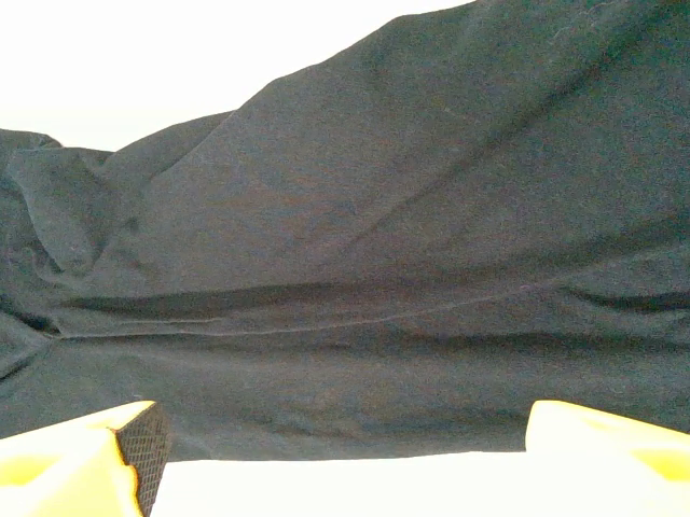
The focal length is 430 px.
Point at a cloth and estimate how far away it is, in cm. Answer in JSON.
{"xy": [427, 239], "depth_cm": 20.4}
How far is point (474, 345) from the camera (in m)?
0.20
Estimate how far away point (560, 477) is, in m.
0.08
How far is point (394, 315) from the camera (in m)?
0.21
